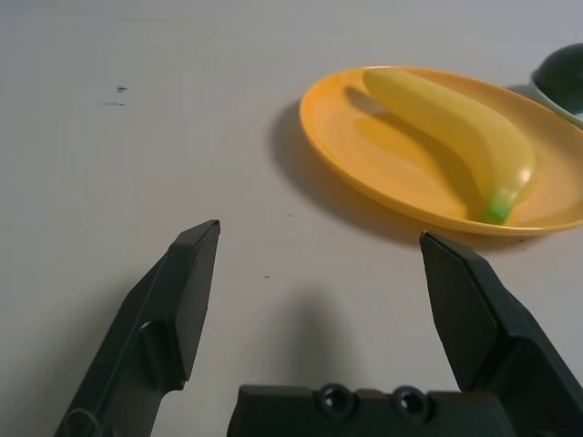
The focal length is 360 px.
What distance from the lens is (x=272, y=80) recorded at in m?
0.27

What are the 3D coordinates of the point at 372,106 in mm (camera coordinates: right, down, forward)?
(56, -78, 248)

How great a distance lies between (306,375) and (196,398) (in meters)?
0.04

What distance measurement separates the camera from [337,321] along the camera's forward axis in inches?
5.45

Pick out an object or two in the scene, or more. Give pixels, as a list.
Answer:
- yellow-orange plate [365, 149]
- banana [461, 132]

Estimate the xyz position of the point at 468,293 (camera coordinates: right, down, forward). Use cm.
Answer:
(4.6, 1.9, 9.3)

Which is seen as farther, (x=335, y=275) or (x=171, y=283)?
(x=335, y=275)

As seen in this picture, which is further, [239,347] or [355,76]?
[355,76]

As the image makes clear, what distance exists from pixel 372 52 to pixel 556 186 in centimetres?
19.1

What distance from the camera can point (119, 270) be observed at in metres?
0.15

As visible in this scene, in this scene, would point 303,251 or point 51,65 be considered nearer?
point 303,251

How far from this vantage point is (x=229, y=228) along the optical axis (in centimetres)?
17.0

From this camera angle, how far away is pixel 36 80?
0.26 m

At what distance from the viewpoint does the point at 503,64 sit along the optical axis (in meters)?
0.31

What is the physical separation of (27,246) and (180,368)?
4.61 inches

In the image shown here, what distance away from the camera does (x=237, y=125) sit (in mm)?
230

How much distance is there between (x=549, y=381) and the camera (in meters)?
0.07

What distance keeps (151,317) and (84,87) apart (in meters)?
0.24
